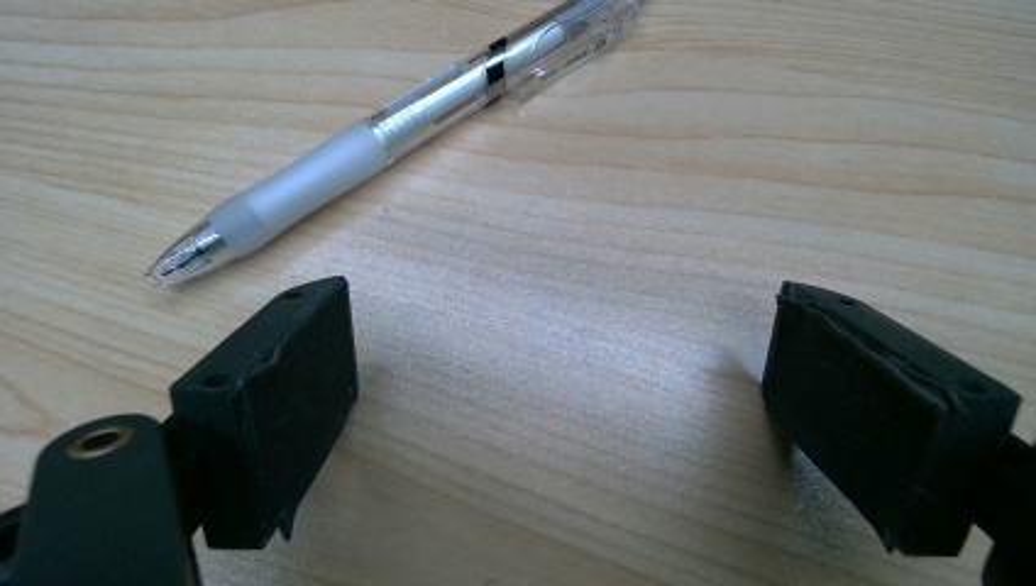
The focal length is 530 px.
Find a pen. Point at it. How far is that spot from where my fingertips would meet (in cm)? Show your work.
Where the fingertips would meet: pixel (559, 323), depth ≈ 11.2 cm
Pen: pixel (558, 42), depth ≈ 13.7 cm
Forward = object depth − fingertip depth = 13.7 − 11.2 = 2.5 cm
Right of the fingertips ≈ 0.2 cm
Down from the fingertips ≈ -7.1 cm
Straight-line distance = √(forward² + right² + down²) = √(2.5² + 0.2² + (-7.1)²) = 7.5 cm
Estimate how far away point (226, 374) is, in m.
0.061
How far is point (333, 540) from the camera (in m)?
0.089
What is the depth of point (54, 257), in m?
0.114
